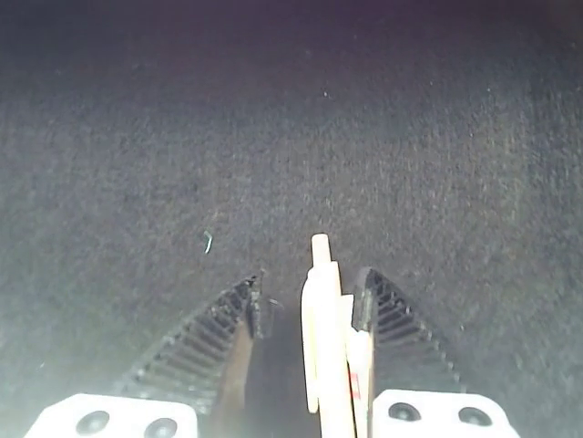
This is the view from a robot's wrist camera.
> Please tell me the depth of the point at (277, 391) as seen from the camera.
16.1 cm.
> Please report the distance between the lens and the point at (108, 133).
18.0 cm.
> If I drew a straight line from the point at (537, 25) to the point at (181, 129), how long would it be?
16.1 cm.
